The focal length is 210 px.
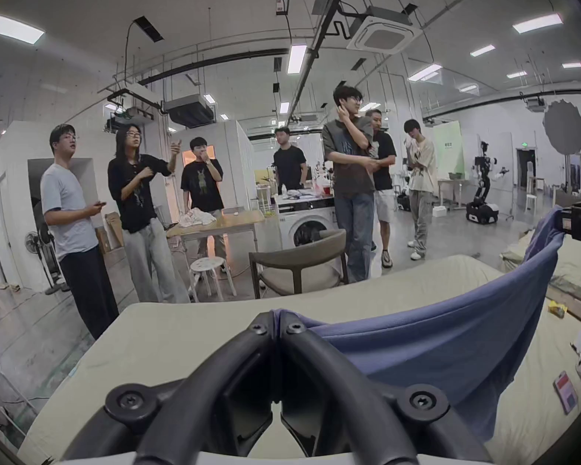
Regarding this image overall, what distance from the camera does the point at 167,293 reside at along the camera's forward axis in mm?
1534

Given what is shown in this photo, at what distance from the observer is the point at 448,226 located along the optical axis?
319.2 centimetres

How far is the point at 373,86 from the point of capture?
6279mm

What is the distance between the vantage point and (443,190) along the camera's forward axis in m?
5.06

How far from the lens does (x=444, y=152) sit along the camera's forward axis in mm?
4304

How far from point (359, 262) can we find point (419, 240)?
1156mm

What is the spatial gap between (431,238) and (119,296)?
4486 mm

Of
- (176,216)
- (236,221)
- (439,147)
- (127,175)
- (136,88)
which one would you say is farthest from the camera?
(176,216)

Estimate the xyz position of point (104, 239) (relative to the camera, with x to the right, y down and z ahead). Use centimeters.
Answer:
(-441.9, 22.7, 369.5)

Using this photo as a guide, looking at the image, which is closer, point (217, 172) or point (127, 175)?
point (127, 175)

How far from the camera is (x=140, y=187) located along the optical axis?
1.33 meters

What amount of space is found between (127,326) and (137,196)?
104.8cm

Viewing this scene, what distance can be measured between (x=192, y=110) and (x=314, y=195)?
4819 millimetres

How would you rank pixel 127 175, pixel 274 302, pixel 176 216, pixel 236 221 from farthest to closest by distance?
pixel 176 216 > pixel 236 221 > pixel 127 175 > pixel 274 302

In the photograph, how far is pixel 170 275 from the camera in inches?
60.91

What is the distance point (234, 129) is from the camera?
6.08 m

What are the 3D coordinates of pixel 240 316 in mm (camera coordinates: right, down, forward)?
(-208, 360, 828)

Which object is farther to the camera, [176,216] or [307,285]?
[176,216]

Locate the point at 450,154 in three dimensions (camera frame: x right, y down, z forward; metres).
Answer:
(4.093, -1.892, 4.088)

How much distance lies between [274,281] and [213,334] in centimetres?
69.6

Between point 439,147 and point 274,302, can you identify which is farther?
point 439,147

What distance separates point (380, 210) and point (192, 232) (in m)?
1.95

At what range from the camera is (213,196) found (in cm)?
229.6
